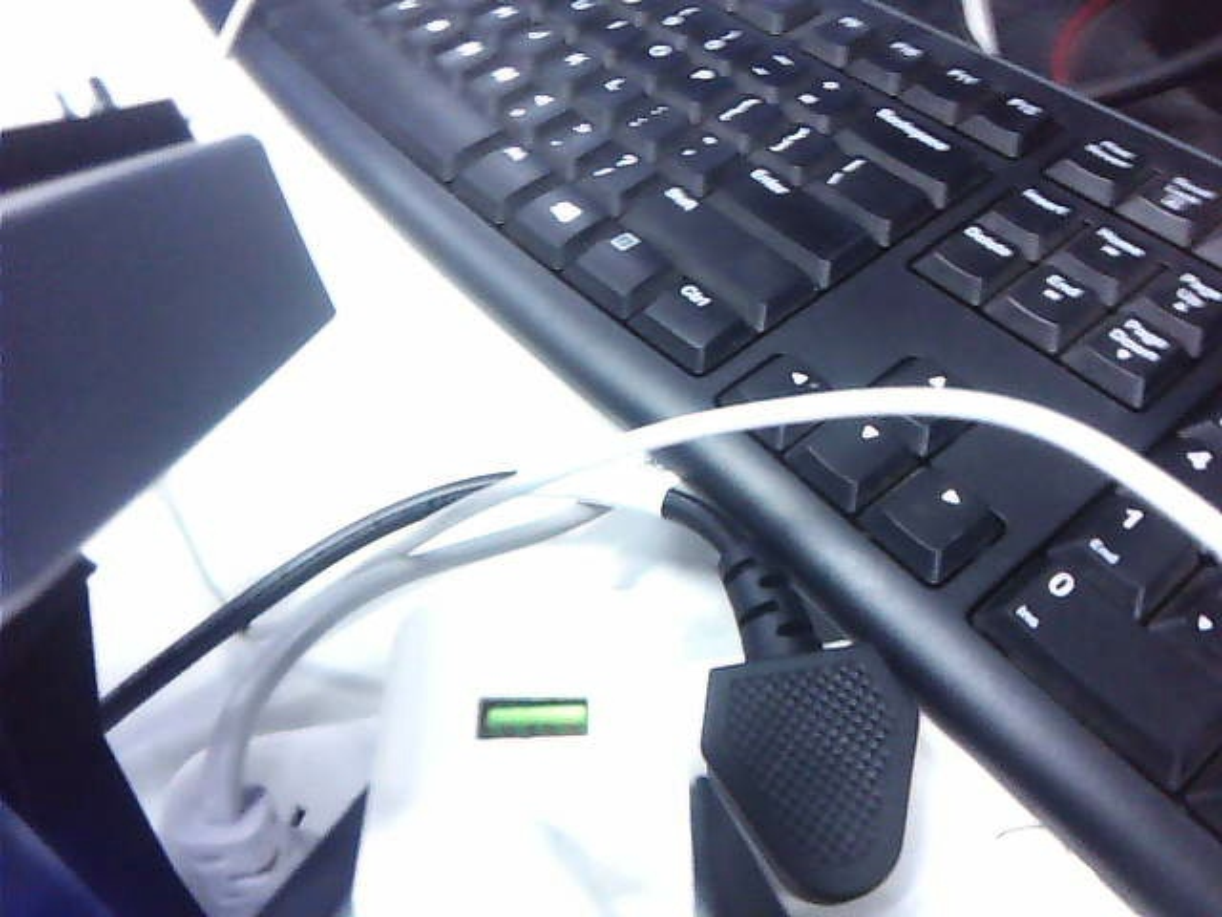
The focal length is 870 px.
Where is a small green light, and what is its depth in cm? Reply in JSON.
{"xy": [510, 717], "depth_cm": 9.2}
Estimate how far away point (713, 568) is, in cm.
18.3
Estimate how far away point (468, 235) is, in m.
0.22
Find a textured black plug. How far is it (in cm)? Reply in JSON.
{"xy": [808, 744], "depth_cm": 14.1}
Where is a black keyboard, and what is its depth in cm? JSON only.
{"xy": [736, 201], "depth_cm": 20.9}
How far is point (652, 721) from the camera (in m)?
0.09
